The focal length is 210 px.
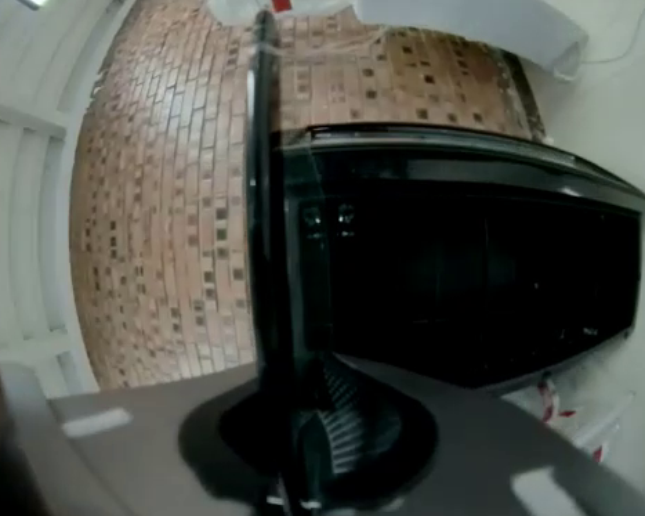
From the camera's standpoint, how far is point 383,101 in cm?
59.0

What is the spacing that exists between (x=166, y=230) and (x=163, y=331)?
41.1cm

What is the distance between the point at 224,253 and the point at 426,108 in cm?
85.1

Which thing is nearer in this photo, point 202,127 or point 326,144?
point 326,144

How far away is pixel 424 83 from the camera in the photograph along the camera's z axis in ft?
1.884

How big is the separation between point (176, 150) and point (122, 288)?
64.2cm

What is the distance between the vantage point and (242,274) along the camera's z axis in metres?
0.661

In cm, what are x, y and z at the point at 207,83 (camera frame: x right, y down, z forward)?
(-44.8, -69.4, 61.2)

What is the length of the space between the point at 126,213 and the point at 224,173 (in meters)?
0.507

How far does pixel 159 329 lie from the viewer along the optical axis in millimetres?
695

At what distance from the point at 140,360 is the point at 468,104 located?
1737mm

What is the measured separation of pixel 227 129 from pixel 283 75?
11.09 inches

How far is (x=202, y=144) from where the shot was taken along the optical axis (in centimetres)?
63.3

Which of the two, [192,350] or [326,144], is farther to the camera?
[192,350]

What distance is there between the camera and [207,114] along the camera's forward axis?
0.623 m

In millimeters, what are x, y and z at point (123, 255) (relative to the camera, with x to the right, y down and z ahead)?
(-852, -11, 681)

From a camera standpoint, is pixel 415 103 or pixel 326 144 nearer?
pixel 326 144

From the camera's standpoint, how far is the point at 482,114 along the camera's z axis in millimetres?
572

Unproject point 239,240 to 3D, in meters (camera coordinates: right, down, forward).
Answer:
(-0.272, -0.059, 0.652)

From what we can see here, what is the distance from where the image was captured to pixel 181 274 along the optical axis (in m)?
0.672

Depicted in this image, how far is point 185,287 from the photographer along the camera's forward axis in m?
0.675
